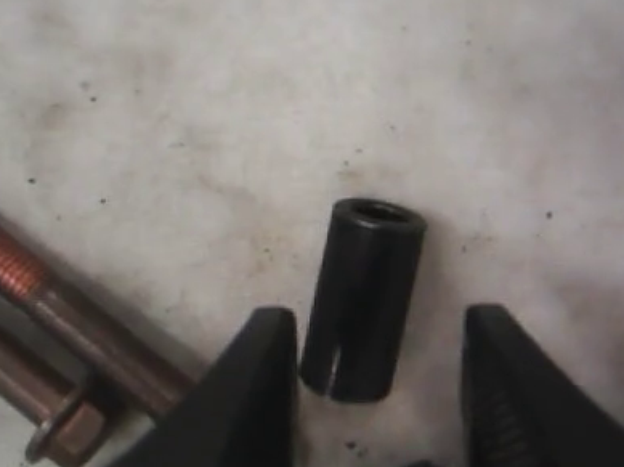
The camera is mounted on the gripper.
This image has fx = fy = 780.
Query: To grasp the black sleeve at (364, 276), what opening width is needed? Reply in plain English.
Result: 0.017 m or so.
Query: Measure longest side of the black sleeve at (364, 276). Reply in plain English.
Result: I make the black sleeve at (364, 276) about 0.037 m.
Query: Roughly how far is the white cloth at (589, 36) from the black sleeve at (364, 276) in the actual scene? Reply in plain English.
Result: It's about 0.061 m.
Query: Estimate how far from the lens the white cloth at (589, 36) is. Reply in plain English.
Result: Looks like 0.146 m.
